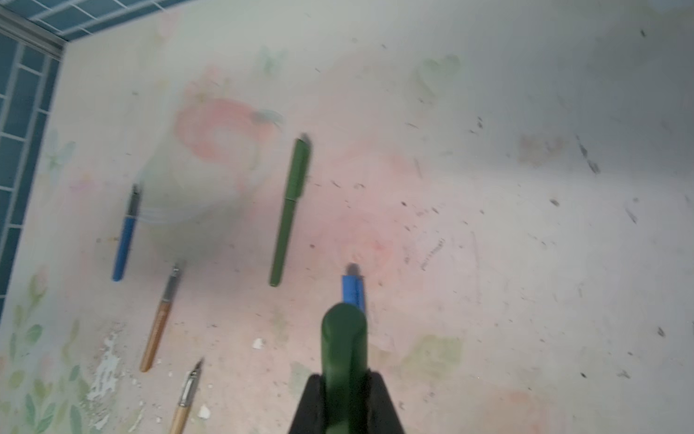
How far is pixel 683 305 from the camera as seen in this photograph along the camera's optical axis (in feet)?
0.633

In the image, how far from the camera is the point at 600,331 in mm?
207

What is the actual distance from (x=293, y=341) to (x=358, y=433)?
22.3 centimetres

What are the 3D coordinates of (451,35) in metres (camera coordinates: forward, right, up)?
(0.278, 0.092, 0.150)

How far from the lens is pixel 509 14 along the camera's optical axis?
0.854 feet

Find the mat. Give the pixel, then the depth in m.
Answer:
(516,208), 0.238 m

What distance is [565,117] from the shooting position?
0.233 metres

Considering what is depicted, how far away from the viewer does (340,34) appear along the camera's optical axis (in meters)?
0.329

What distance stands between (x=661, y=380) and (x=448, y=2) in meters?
0.303

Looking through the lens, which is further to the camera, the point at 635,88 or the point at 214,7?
the point at 214,7

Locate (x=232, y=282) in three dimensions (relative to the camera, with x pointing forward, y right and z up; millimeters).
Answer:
(340, -124, -66)

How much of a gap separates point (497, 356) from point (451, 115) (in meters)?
0.178

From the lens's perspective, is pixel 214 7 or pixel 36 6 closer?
pixel 214 7

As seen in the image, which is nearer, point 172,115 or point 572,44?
point 572,44

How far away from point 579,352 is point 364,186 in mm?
191

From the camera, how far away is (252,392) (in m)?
0.309

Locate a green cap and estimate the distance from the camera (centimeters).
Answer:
[343, 343], 8.6 centimeters

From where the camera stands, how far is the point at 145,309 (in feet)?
1.285

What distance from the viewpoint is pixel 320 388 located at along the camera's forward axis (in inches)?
3.37
